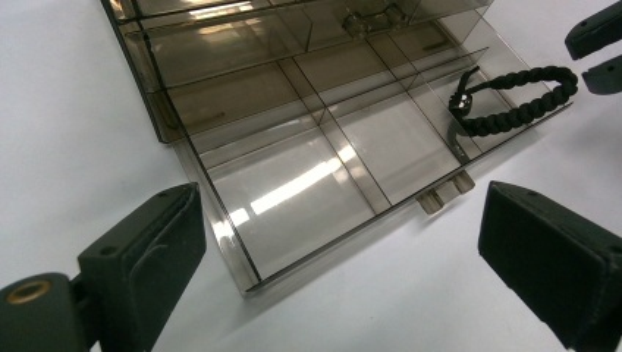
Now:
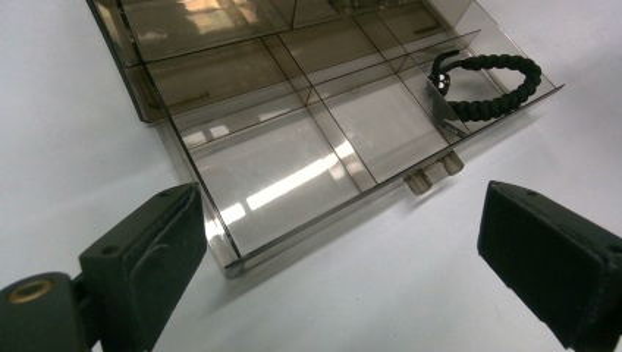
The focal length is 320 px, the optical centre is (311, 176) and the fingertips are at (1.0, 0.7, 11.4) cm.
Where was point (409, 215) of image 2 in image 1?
[421, 233]
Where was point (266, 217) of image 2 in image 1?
[283, 238]
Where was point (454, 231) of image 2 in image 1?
[464, 247]
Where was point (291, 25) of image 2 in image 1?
[305, 49]
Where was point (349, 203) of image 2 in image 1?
[365, 225]
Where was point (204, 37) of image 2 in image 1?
[222, 62]
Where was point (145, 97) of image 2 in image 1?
[164, 118]
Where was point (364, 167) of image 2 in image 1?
[376, 186]
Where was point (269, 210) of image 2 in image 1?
[285, 230]
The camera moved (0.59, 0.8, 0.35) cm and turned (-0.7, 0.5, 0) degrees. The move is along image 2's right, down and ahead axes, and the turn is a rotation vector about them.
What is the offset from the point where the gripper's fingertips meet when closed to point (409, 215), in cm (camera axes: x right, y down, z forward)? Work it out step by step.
Same point in image 1: (421, 233)
Lens distortion: small
Without the rotation = (421, 233) rotated by (0.7, -0.5, 0) degrees = (418, 229)
Parallax in y = 229 - 215 = 14 px
Pixels from centre = 229 - 176 = 53 px
Depth = (focal length * move down - pixels from centre * move ahead) / parallax = (320 * 0.8 - 53 * 0.35) / 14 = (256 - 18.55) / 14 = 237.45 / 14 = 17.0 cm
Right of the camera = (x - centre x) * depth / focal length = (409 - 311) * 17.0 / 320 = 5.2 cm
Down from the camera = (y - centre y) * depth / focal length = (215 - 176) * 17.0 / 320 = 2.1 cm
From the fingertips = (right, down, depth) - fingertips = (5.2, 2.1, 17.0) - (1.0, 0.7, 11.4) = (4.2, 1.4, 5.6) cm
Between the fingers? no
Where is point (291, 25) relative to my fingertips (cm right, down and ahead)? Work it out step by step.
Same point in image 1: (305, 49)
Lens distortion: small
Without the rotation = (305, 49) rotated by (0.7, -0.5, 0) degrees = (302, 44)
Parallax in y = 44 - 25 = 19 px
Pixels from centre = 44 - 176 = -132 px
Depth = (focal length * move down - pixels from centre * move ahead) / parallax = (320 * 0.8 - (-132) * 0.35) / 19 = (256 - (-46.2)) / 19 = 302.2 / 19 = 15.9 cm
Right of the camera = (x - centre x) * depth / focal length = (291 - 311) * 15.9 / 320 = -1.0 cm
Down from the camera = (y - centre y) * depth / focal length = (25 - 176) * 15.9 / 320 = -7.5 cm
From the fingertips = (right, down, depth) - fingertips = (-1.0, -7.5, 15.9) - (1.0, 0.7, 11.4) = (-2.0, -8.2, 4.5) cm
Between the fingers? no
